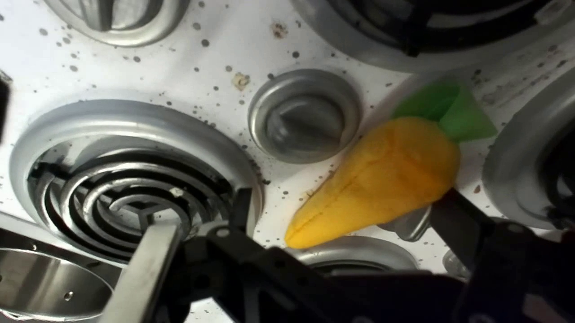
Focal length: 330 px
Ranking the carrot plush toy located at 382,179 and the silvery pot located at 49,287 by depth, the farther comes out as the silvery pot.
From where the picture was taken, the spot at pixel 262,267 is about three inches away.
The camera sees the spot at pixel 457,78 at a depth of six inches.
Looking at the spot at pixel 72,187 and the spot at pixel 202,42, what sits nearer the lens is the spot at pixel 202,42.
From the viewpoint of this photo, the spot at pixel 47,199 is seven inches away.
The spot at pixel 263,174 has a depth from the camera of seven inches.
